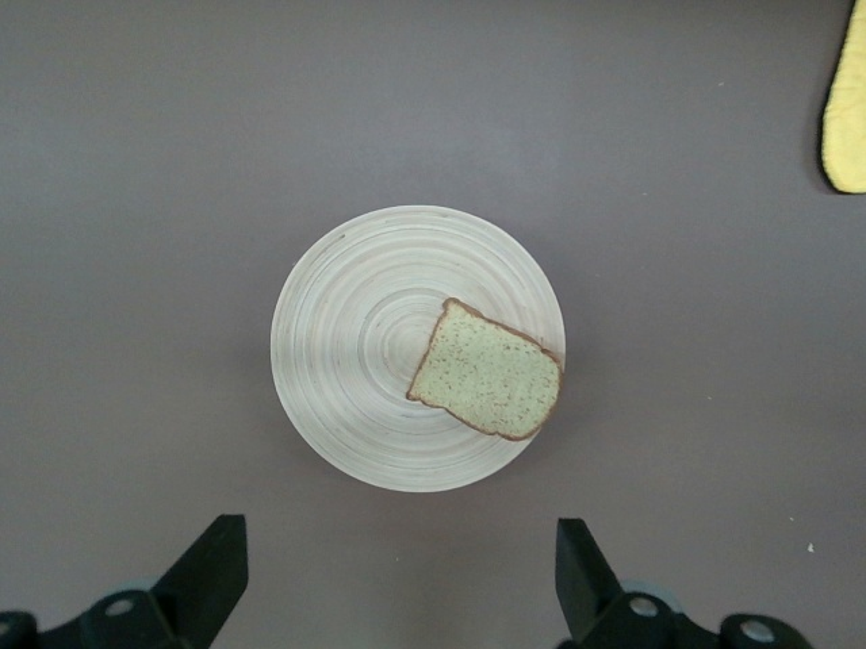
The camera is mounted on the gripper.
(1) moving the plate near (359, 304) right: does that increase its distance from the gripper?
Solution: no
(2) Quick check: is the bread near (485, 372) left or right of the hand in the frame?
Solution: right
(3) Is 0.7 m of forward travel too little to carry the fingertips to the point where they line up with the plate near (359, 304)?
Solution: no
